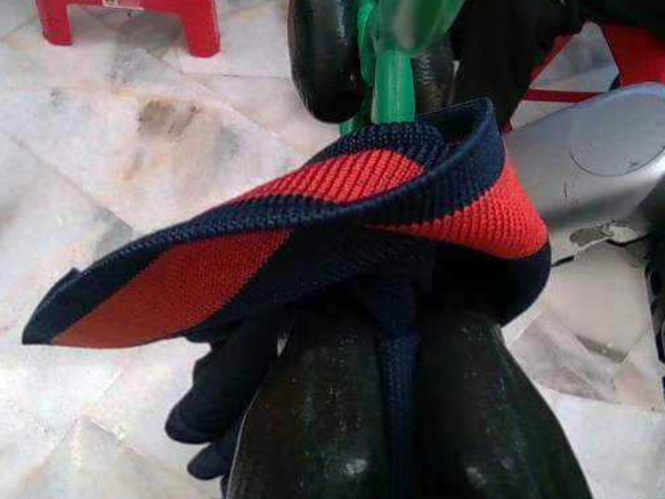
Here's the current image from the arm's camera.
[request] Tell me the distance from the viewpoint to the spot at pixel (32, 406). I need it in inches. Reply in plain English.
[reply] It's about 31 inches away.
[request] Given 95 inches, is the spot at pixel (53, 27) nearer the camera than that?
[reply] yep
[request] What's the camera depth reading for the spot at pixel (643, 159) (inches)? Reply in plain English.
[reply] Close to 11 inches.
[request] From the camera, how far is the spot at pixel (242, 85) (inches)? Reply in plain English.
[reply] Approximately 45 inches.
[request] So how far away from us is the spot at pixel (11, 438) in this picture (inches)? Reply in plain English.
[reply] The spot at pixel (11, 438) sits about 30 inches away.
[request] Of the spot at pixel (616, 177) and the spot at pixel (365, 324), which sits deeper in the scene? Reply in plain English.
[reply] I think the spot at pixel (616, 177).
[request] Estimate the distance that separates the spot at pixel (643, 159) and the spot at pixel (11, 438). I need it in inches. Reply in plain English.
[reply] 33 inches or so.
